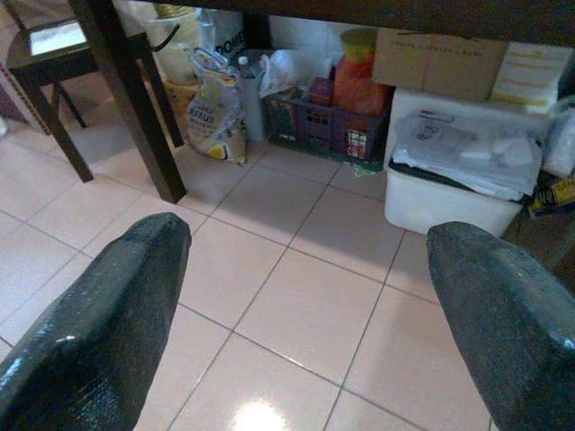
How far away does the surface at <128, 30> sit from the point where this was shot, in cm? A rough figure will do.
Roughly 109 cm.
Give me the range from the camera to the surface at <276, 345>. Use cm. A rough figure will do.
Roughly 83 cm.
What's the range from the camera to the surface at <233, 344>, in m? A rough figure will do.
Roughly 0.84 m.
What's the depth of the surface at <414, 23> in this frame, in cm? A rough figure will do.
Roughly 47 cm.
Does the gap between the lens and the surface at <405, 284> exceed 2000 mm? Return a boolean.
False
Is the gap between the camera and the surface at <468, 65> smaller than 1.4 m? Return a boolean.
True
